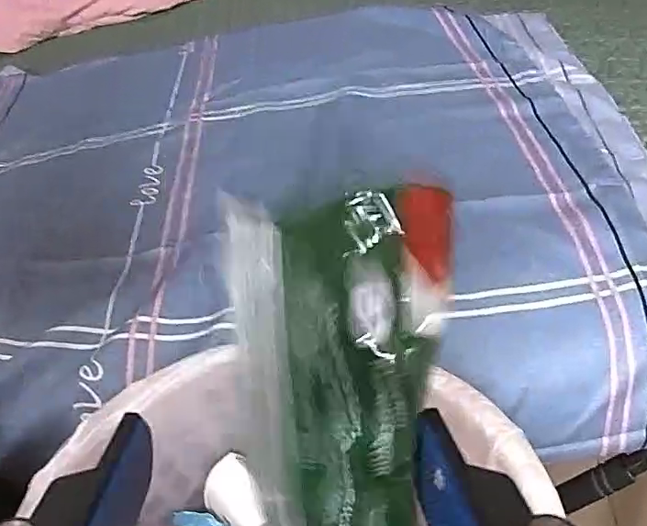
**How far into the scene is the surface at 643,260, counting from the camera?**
Approx. 37.9 cm

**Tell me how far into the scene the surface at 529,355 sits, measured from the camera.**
Approx. 34.9 cm

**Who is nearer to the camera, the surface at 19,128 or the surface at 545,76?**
The surface at 545,76

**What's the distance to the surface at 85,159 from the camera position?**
Approx. 58.6 cm

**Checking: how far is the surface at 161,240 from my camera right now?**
Approx. 46.0 cm

